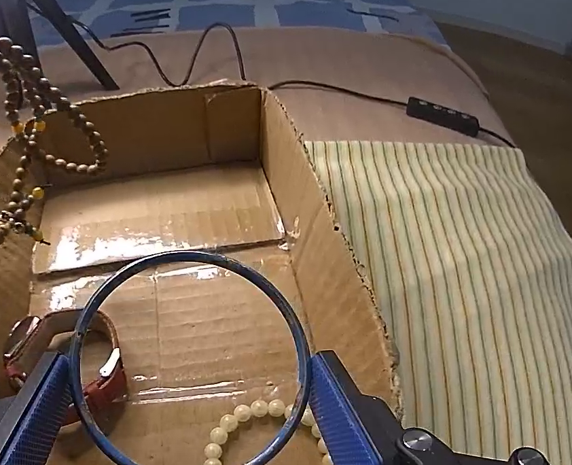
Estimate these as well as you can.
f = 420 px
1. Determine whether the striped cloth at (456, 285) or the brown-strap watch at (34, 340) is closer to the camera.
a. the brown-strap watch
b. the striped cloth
a.
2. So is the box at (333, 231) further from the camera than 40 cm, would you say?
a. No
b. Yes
a.
